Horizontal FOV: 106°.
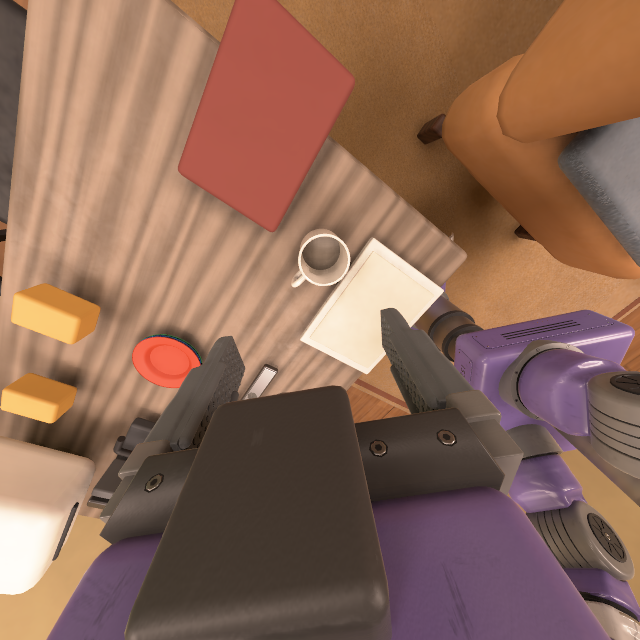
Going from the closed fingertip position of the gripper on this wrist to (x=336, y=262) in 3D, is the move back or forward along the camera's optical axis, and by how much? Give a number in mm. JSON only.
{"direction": "forward", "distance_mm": 336}

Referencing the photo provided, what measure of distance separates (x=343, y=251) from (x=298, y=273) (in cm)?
10.0

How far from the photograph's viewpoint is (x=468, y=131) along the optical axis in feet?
2.143

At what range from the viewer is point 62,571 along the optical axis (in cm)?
135.7

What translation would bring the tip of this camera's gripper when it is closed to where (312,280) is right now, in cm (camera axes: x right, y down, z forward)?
(-0.7, -8.5, 27.1)

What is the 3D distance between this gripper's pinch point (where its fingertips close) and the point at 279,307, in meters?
0.397

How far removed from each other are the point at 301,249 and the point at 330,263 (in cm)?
11.3

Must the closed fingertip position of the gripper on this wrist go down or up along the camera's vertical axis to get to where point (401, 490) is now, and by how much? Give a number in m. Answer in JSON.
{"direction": "down", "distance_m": 0.025}

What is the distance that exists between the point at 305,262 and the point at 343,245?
0.115m

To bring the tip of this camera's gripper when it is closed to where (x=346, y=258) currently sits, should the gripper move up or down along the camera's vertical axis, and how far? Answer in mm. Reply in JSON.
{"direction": "up", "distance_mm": 123}

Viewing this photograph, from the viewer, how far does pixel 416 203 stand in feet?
3.787

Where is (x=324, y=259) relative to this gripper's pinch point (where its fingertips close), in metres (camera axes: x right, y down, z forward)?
(0.016, -0.139, 0.335)

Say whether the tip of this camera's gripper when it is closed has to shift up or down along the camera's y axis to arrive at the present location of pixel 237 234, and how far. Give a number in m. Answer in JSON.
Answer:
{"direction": "up", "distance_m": 0.181}

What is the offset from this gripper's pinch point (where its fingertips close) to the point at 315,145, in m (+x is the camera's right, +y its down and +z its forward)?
(0.000, -0.292, 0.222)

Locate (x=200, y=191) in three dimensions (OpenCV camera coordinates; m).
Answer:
(-0.215, -0.231, 0.428)

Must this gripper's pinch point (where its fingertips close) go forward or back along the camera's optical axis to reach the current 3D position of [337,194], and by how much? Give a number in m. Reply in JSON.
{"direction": "forward", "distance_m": 0.287}

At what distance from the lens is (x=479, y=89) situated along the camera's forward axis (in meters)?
0.602

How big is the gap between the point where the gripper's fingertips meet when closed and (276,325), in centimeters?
41.8

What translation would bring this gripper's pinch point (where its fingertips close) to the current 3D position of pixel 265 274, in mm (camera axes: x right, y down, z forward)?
(-109, -110, 348)

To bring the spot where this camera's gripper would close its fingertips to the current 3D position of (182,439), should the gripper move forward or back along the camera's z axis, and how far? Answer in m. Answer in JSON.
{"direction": "back", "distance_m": 0.069}
